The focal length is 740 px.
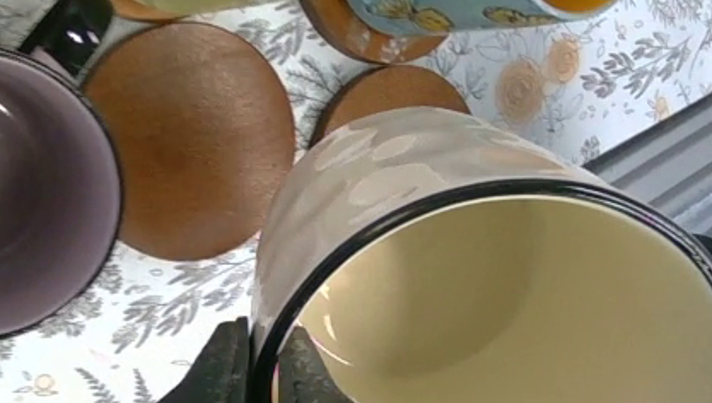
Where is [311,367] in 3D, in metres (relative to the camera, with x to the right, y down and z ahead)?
(-0.007, 0.026, 0.114)

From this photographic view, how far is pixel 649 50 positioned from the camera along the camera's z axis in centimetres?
52.5

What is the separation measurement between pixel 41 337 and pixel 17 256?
0.059 meters

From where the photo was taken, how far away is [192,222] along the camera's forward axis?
13.34 inches

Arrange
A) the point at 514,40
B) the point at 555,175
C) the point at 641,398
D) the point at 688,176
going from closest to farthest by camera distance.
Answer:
the point at 555,175 → the point at 641,398 → the point at 514,40 → the point at 688,176

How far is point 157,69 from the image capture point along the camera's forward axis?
0.321 m

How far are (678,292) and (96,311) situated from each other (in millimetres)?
263

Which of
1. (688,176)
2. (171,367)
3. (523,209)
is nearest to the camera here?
(523,209)

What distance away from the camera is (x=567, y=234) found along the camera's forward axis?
6.57 inches

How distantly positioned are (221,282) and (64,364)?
0.280 feet

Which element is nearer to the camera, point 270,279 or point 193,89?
point 270,279

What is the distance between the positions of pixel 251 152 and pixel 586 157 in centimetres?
25.1

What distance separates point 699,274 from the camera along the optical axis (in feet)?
0.426

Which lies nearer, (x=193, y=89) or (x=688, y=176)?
(x=193, y=89)

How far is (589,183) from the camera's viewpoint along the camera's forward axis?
122 millimetres

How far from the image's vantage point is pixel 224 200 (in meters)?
0.347

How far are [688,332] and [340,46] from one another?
269 millimetres

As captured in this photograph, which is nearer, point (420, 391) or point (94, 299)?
point (420, 391)

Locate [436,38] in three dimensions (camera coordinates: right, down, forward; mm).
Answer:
(41, -87, 407)

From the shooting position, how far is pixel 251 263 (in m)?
0.371

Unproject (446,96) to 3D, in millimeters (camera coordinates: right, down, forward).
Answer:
(48, -57, 417)

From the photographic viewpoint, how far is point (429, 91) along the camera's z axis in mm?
410

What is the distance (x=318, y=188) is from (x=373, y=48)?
24.9 cm
